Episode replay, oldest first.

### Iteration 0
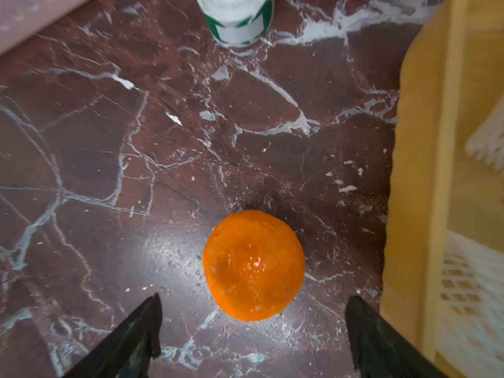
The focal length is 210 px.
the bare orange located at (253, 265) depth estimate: 12.2 centimeters.

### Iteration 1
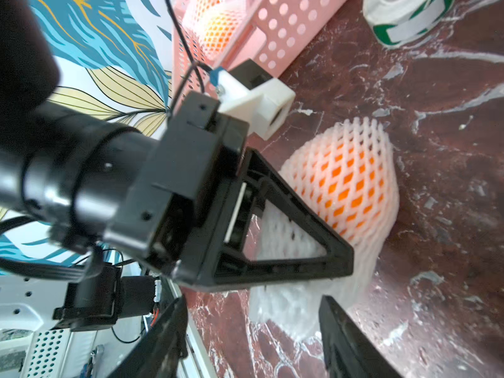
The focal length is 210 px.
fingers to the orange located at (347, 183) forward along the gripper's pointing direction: 5.3 centimeters.
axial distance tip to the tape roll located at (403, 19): 12.2 centimeters.
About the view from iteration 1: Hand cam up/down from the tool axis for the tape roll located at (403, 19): Up.
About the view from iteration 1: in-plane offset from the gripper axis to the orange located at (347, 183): Right: 5.7 centimeters, then up: 3.2 centimeters.
